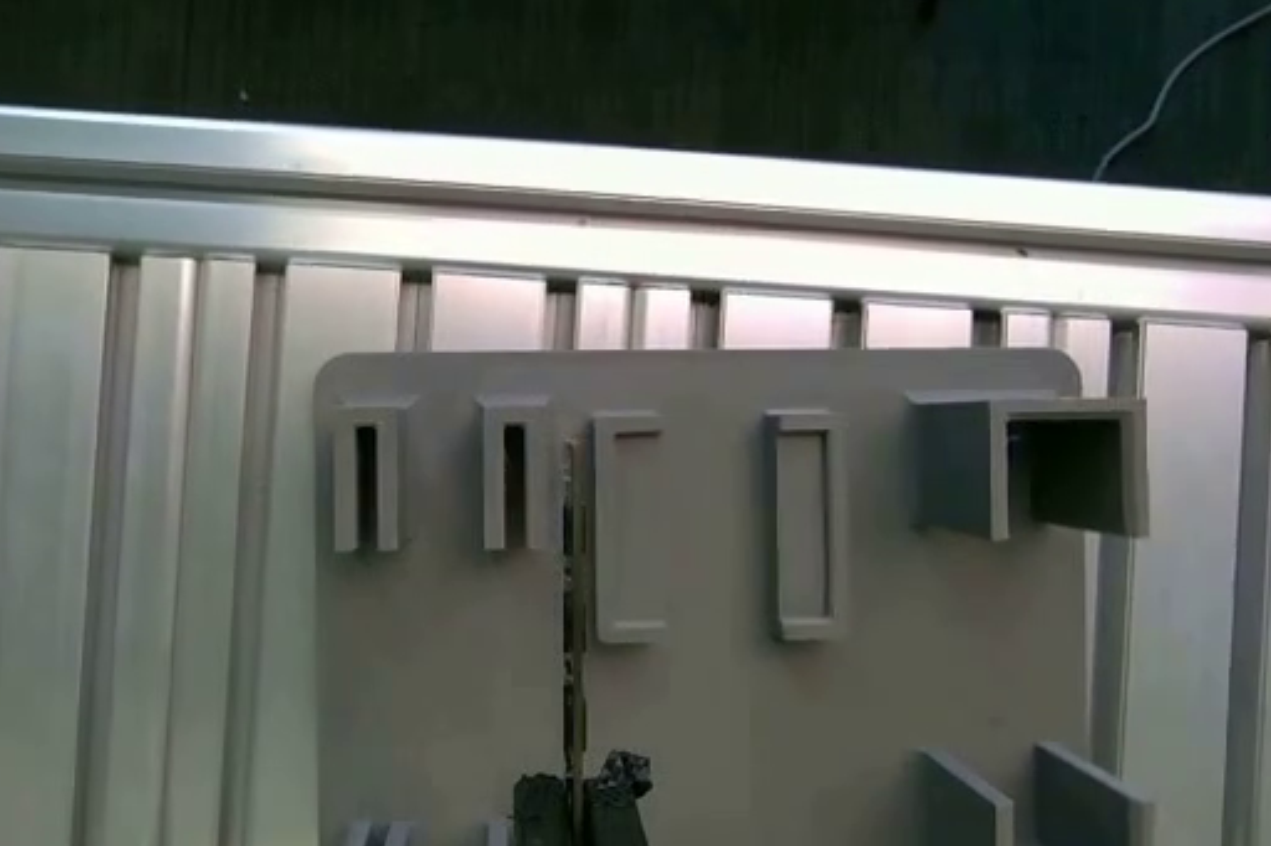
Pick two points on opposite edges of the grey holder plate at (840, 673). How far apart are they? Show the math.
Physical size ≈ 20.5 cm
Opposite edges: (320, 650), (1082, 645)
Size in the image = √((1082 − 320)² + (650 − 645)²) = 762 px
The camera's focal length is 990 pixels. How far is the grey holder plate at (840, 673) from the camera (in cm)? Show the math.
Depth = focal length × physical size ÷ size in the image = 990 × 20.5 ÷ 762 = 26.6 cm
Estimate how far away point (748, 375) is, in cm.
26.3
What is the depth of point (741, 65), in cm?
112.0
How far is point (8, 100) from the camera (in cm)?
109.9
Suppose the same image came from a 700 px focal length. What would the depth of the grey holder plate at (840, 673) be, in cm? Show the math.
Depth = focal length × physical size ÷ size in the image = 700 × 20.5 ÷ 762 = 18.8 cm
